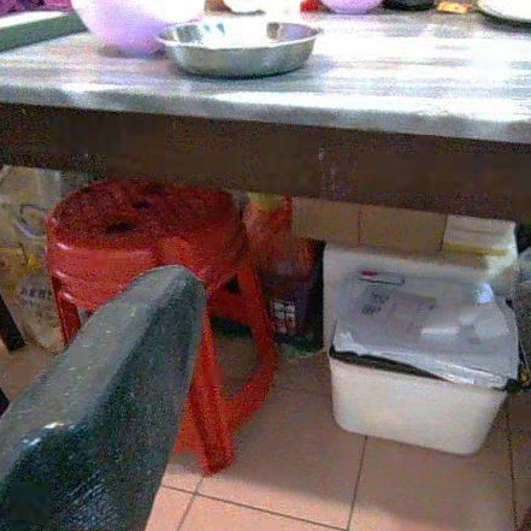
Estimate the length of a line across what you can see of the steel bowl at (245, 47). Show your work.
Physical size ≈ 12.9 cm
Edges: (165, 47), (312, 47)
Size in pixels = 312 − 165 = 147 px
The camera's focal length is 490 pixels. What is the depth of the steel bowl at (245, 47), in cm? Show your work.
Distance = focal length × physical size ÷ size in pixels = 490 × 12.9 ÷ 147 = 43.0 cm
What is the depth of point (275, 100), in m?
0.39
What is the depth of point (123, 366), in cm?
6.5
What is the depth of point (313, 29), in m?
0.48
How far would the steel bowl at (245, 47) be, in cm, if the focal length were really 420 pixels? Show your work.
Distance = focal length × physical size ÷ size in pixels = 420 × 12.9 ÷ 147 = 36.9 cm
